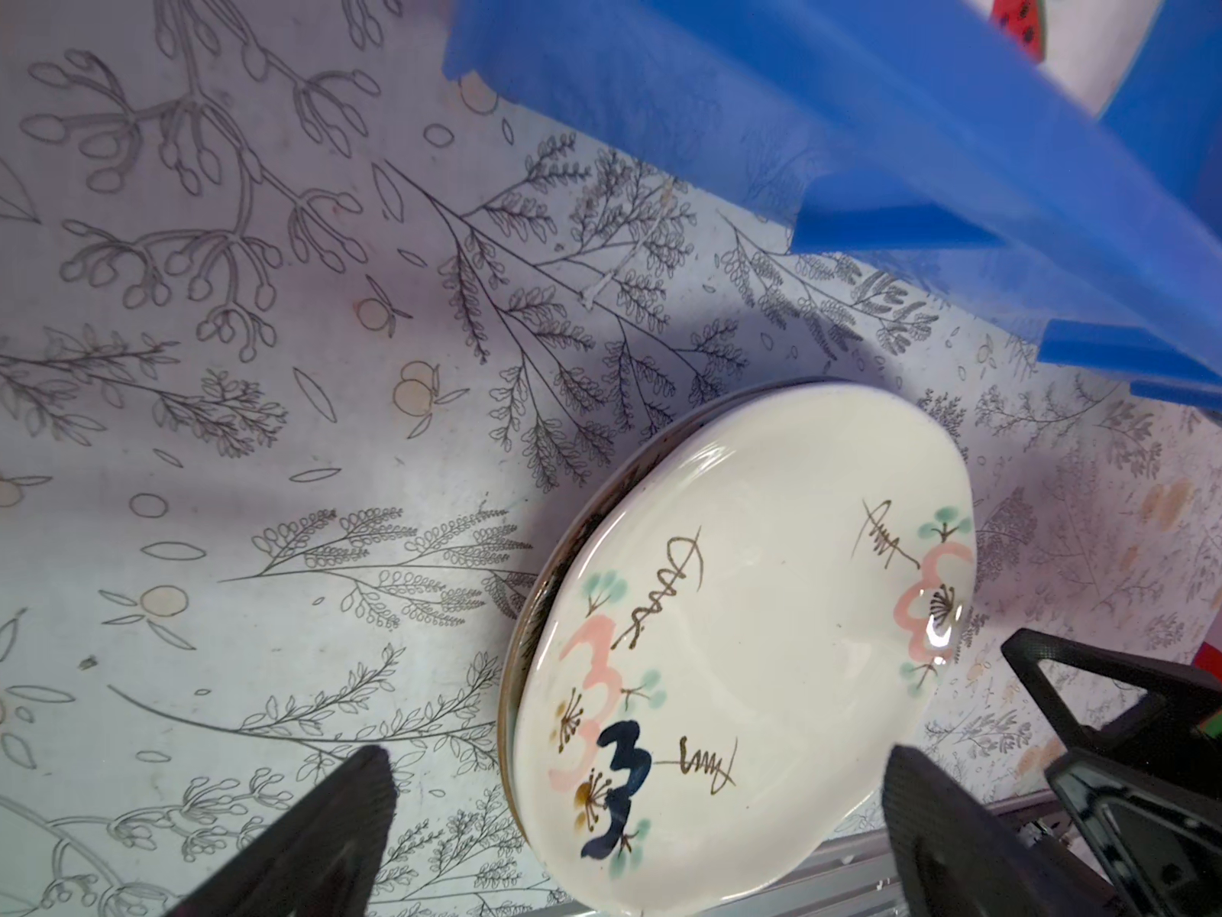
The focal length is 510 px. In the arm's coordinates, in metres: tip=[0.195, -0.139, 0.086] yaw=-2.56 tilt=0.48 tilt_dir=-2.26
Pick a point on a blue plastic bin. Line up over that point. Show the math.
Blue plastic bin: pixel (1174, 240)
Where the gripper would land: (554, 633)
Offset right in the picture ≈ 0.089 m
Offset up in the picture ≈ 0.086 m
Picture right, in the arm's axes = (cos(yaw), sin(yaw)) = (cos(-2.56), sin(-2.56)) = (-0.836, -0.549)
Picture up, in the arm's axes = (-sin(yaw), cos(yaw)) = (0.549, -0.836)
Move = offset right × picture right + offset up × picture up = 0.089 × (-0.836, -0.549) + 0.086 × (0.549, -0.836) = (-0.027, -0.121) m
Target = tip + move = (0.195, -0.139) + (-0.027, -0.121) = (0.168, -0.260) m
Distance to move = √((-0.027)² + (-0.121)²) = 0.124 m
Lined up already (within 0.02 m)? 0.124 ≥ 0.02, so no
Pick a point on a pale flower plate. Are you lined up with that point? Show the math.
Pale flower plate: pixel (766, 594)
Where the gripper would land: (554, 633)
Offset right in the picture ≈ 0.085 m
Offset up in the picture ≈ -0.019 m, ignoring height (the point only appears above the landing spot because of the viewpoint)
Picture right, in the arm's axes = (cos(yaw), sin(yaw)) = (cos(-2.56), sin(-2.56)) = (-0.836, -0.549)
Picture up, in the arm's axes = (-sin(yaw), cos(yaw)) = (0.549, -0.836)
Move = offset right × picture right + offset up × picture up = 0.085 × (-0.836, -0.549) + (-0.019) × (0.549, -0.836) = (-0.081, -0.031) m
Target = tip + move = (0.195, -0.139) + (-0.081, -0.031) = (0.114, -0.170) m
Distance to move = √((-0.081)² + (-0.031)²) = 0.087 m
Lined up (within 0.02 m)? 0.087 ≥ 0.02, so no
